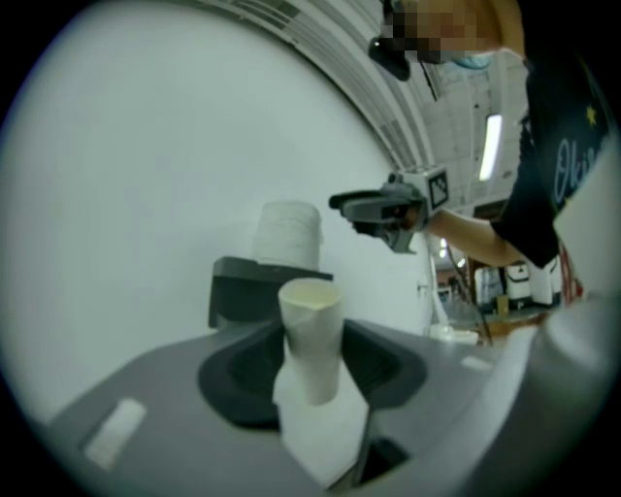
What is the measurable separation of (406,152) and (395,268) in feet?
4.972

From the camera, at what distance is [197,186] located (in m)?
0.197

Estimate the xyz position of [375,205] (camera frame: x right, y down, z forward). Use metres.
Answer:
(0.090, -0.060, 0.192)

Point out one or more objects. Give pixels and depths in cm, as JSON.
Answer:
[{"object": "old tube", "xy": [310, 325], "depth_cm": 7.8}]

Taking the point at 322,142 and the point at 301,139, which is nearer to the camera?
the point at 301,139

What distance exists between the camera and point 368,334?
69 millimetres

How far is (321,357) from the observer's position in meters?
0.083

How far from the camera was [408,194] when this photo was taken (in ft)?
0.661

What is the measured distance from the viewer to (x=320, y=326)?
0.259ft

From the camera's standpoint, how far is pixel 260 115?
0.316m

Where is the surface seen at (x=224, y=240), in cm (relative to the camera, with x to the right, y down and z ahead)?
(-14.3, -1.3, 21.9)

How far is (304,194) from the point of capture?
0.375 m

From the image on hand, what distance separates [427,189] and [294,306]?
0.808ft

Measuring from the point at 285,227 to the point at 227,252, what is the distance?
110 mm

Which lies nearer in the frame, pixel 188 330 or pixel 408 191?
pixel 188 330

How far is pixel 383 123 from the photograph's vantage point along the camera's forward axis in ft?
3.619

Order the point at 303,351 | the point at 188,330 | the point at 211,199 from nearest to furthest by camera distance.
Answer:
the point at 303,351, the point at 188,330, the point at 211,199

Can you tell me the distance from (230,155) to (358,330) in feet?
1.141
